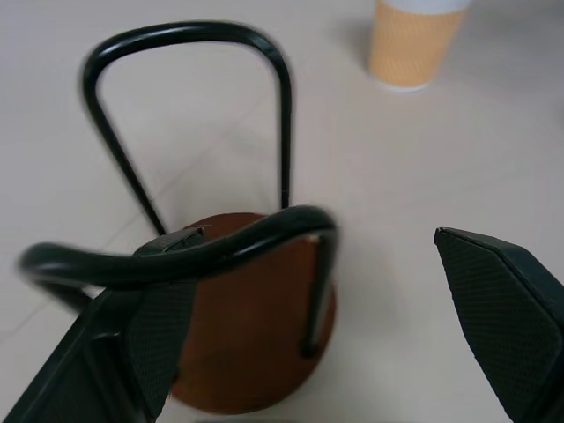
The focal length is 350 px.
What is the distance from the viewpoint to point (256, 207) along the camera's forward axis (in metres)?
0.224

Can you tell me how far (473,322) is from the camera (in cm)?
8.2

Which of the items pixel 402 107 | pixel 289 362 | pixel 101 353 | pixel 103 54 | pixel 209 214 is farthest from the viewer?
pixel 402 107

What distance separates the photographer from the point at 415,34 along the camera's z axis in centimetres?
25.3

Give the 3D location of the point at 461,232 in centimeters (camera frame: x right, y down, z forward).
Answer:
(4.9, 0.5, 9.4)

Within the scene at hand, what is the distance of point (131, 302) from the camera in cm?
6.4

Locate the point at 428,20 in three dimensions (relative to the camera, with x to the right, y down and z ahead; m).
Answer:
(0.104, -0.137, 0.243)

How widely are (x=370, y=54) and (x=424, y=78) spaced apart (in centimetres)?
5.0

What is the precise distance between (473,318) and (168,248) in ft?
0.244

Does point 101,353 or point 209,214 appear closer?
point 101,353

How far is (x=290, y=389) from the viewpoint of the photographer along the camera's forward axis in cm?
14.5

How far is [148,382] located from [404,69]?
0.949ft

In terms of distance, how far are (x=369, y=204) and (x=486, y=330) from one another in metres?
0.151

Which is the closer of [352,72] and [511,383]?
[511,383]

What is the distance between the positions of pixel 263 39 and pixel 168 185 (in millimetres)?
153

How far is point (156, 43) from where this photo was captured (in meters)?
0.104

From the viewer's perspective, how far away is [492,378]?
0.245 feet

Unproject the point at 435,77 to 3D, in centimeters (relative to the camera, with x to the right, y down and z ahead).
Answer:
(13.6, -12.0, 30.6)

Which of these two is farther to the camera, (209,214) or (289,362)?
(209,214)

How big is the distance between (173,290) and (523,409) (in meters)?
0.075

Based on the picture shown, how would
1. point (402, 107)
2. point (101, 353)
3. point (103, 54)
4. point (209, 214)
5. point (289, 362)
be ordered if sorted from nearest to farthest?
point (101, 353)
point (103, 54)
point (289, 362)
point (209, 214)
point (402, 107)

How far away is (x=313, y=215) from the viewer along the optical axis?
2.61 inches

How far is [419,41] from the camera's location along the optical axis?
0.257 m
